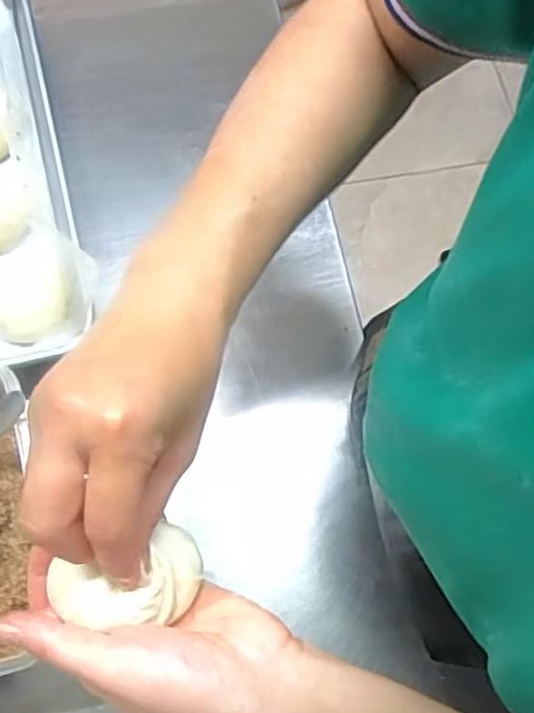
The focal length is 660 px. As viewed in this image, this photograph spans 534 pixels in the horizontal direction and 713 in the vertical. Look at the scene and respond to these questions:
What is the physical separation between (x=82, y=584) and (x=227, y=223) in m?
0.17

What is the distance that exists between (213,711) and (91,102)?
0.54 metres

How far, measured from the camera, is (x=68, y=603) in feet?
0.87

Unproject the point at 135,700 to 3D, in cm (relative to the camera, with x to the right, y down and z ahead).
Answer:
(-5.2, 13.8, 24.3)

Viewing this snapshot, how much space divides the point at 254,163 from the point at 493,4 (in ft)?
0.36

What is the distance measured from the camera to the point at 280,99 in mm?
335

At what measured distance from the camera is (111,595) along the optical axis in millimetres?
264

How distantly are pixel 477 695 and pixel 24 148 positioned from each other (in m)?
0.54

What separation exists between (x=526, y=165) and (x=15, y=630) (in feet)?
0.87

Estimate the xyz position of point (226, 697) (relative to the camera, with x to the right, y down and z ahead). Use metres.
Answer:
(-0.016, 0.135, 0.246)

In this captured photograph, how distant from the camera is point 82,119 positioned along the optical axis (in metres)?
0.60

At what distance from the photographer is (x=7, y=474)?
0.42 metres

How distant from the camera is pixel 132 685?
244 mm

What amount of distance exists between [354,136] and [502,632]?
245 mm

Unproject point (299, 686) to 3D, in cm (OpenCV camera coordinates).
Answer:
(1.3, 13.6, 26.1)

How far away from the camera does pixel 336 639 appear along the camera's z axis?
46.7cm

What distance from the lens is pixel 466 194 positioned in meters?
1.64

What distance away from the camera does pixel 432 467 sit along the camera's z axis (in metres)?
0.30
